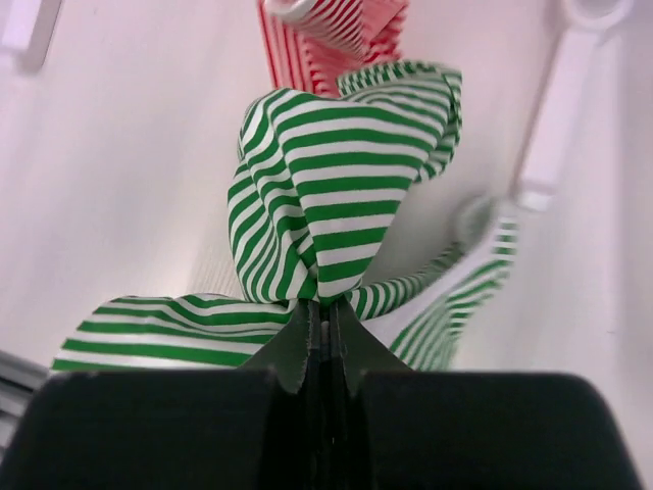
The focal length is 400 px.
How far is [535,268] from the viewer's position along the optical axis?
1.114 ft

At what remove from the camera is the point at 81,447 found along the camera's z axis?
0.099ft

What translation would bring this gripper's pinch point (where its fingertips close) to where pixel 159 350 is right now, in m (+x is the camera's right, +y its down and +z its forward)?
(-0.058, 0.016, -0.009)

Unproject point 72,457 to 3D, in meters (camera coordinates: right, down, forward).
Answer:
(-0.019, 0.016, 0.030)

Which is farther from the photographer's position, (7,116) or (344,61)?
(7,116)

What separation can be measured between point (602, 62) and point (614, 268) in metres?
0.182

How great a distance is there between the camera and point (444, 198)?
35.1 cm

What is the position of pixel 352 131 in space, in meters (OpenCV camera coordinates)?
(0.008, -0.044, 0.149)

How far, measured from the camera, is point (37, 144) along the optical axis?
0.385 m

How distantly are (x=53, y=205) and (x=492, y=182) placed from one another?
0.408 meters

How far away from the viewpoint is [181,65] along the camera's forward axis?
0.381 metres

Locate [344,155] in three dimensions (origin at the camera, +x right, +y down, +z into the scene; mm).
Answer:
(5, -34, 146)

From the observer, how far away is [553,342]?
0.333 m

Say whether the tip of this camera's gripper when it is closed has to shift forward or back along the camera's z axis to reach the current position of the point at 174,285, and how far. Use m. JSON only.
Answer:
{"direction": "forward", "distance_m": 0.212}

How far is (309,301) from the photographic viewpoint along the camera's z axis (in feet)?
0.432

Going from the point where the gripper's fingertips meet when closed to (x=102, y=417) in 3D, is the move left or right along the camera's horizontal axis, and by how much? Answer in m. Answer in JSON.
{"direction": "left", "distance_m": 0.016}

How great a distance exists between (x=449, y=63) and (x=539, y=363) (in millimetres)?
275

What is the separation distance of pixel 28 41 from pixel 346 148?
1.326 feet

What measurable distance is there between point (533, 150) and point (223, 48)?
0.296 metres

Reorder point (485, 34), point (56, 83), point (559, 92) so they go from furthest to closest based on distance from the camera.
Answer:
point (56, 83), point (485, 34), point (559, 92)

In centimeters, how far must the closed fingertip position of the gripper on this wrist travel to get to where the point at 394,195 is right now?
4.7

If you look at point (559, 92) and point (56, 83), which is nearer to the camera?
point (559, 92)

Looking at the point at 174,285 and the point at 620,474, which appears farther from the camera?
the point at 174,285

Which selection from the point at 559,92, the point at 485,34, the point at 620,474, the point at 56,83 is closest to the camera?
the point at 620,474

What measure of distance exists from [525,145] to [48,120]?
0.450m

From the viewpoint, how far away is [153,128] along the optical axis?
377 mm

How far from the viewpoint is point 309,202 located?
142 mm
